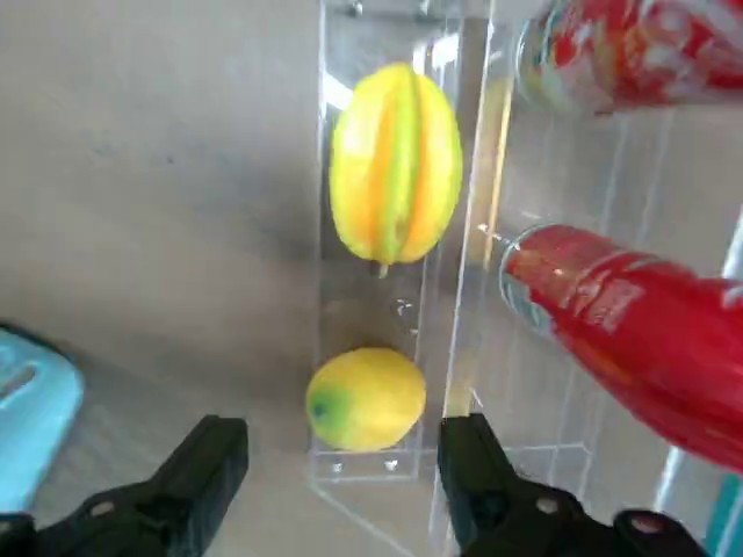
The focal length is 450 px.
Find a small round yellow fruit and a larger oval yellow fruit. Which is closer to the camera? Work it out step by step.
Small round yellow fruit: pixel (366, 399), depth: about 25.2 cm
Larger oval yellow fruit: pixel (395, 161), depth: about 21.8 cm
Depths: 21.8 < 25.2
Answer: larger oval yellow fruit
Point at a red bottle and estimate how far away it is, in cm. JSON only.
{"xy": [632, 325], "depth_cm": 13.6}
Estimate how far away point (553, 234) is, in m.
0.21
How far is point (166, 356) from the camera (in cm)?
30.0
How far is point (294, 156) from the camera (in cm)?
27.4
